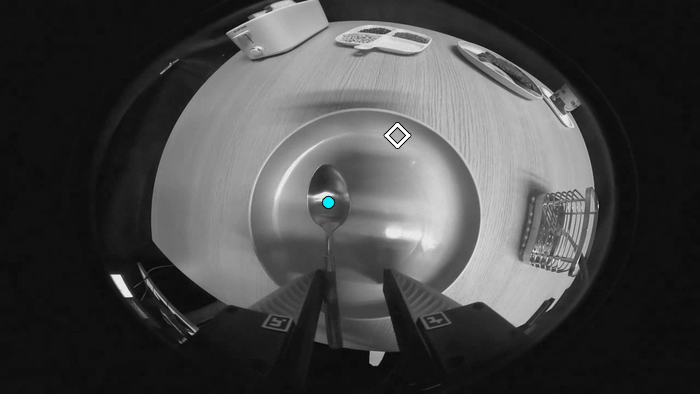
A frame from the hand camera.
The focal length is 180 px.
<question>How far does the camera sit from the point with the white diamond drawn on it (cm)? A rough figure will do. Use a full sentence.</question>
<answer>Along the camera's viewing axis, the point with the white diamond drawn on it is 15 centimeters out.</answer>
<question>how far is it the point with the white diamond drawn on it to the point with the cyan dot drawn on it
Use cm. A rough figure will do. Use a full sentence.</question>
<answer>Between the point with the white diamond drawn on it and the point with the cyan dot drawn on it, the distance is 9 centimeters.</answer>
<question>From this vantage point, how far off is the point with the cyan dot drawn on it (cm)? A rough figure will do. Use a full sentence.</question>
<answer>The camera is separated from the point with the cyan dot drawn on it by 15 centimeters.</answer>
